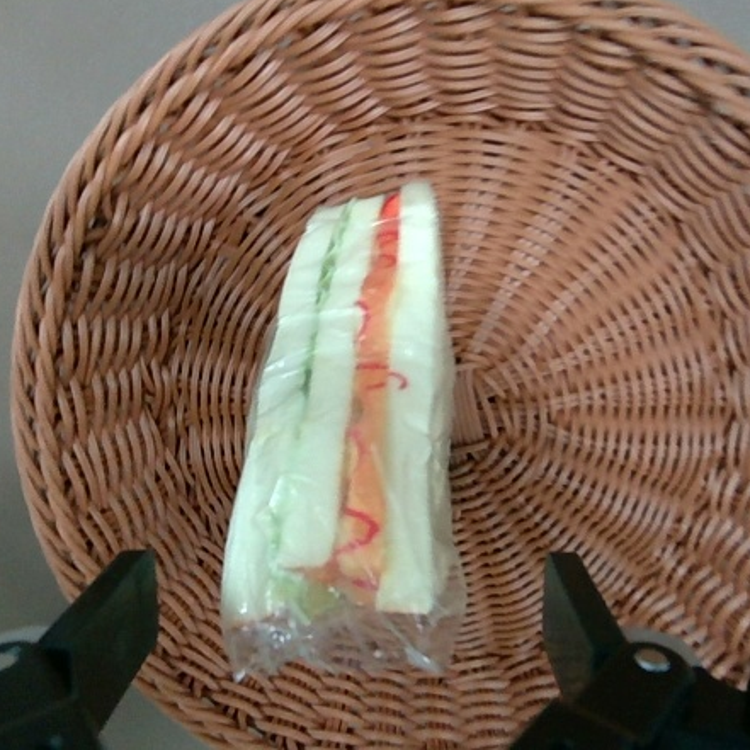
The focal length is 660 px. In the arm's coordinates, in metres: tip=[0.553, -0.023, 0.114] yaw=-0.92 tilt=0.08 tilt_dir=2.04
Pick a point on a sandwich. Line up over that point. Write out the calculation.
Sandwich: at (349, 444)
Where the gripper would land: (355, 561)
Error right in the image ≈ -0.001 m
Error up in the image ≈ 0.028 m
Image right, in the arm's axes = (cos(yaw), sin(yaw)) = (cos(-0.92), sin(-0.92)) = (0.606, -0.796)
Image up, in the arm's axes = (-sin(yaw), cos(yaw)) = (0.796, 0.606)
Move = error right * image right + error up * image up = -0.001 * (0.606, -0.796) + 0.028 * (0.796, 0.606) = (0.022, 0.018) m
Goal = tip + move = (0.553, -0.023) + (0.022, 0.018) = (0.575, -0.005) m
Distance to move = sqrt(0.022^2 + 0.018^2) = 0.028 m
Lined up before the move (within 0.02 m)? 0.028 >= 0.02, so no
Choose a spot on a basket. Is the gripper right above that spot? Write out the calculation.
Basket: at (672, 274)
Where the gripper would land: (355, 561)
Error right in the image ≈ 0.107 m
Error up in the image ≈ 0.066 m
Image right, in the arm's axes = (cos(yaw), sin(yaw)) = (cos(-0.92), sin(-0.92)) = (0.606, -0.796)
Image up, in the arm's axes = (-sin(yaw), cos(yaw)) = (0.796, 0.606)
Move = error right * image right + error up * image up = 0.107 * (0.606, -0.796) + 0.066 * (0.796, 0.606) = (0.117, -0.045) m
Goal = tip + move = (0.553, -0.023) + (0.117, -0.045) = (0.670, -0.068) m
Distance to move = sqrt(0.117^2 + (-0.045)^2) = 0.125 m
Lined up (within 0.02 m)? 0.125 >= 0.02, so no
